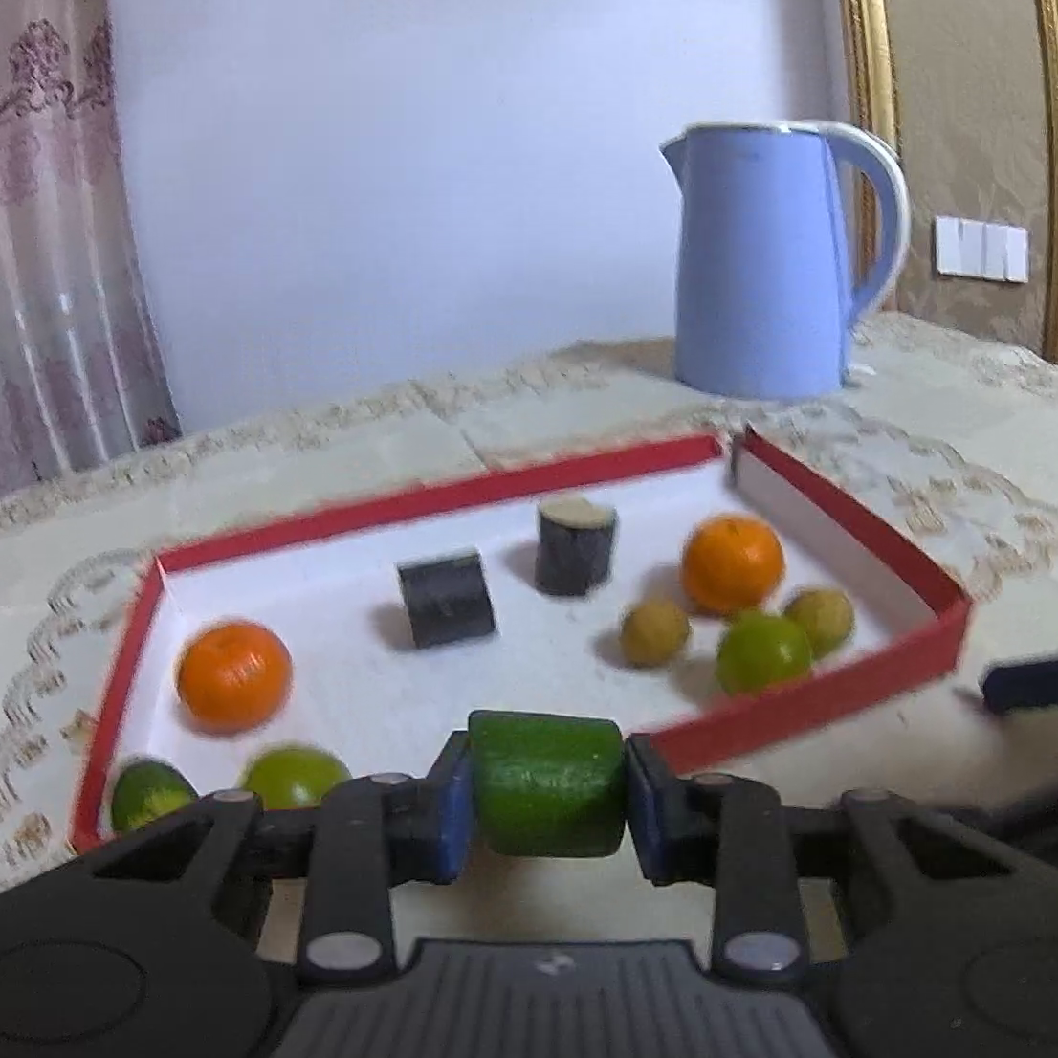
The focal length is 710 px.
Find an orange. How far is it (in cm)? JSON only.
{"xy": [236, 669], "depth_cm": 23.6}
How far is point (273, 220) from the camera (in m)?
1.034
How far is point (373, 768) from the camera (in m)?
0.231
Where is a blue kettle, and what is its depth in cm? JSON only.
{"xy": [767, 297], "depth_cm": 51.5}
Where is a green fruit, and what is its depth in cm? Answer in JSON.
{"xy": [762, 651], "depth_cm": 22.8}
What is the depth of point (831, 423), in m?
0.493
